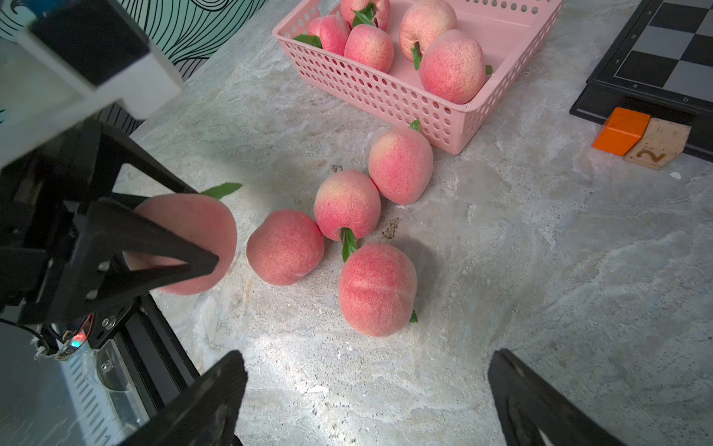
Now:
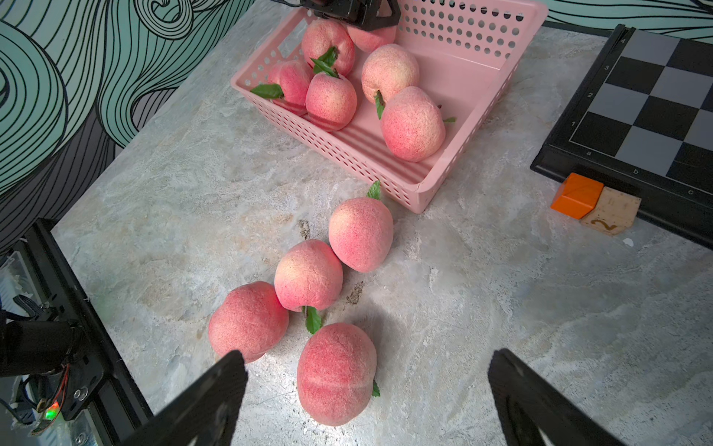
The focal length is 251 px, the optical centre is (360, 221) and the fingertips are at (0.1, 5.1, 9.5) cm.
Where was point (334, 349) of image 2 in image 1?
[380, 256]
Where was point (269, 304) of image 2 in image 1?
[308, 226]
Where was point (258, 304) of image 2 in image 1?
[298, 223]
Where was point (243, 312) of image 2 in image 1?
[284, 228]
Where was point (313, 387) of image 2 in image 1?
[359, 290]
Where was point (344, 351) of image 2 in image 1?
[391, 258]
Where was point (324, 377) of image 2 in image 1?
[371, 280]
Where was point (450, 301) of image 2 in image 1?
[490, 234]
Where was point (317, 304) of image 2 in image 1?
[357, 225]
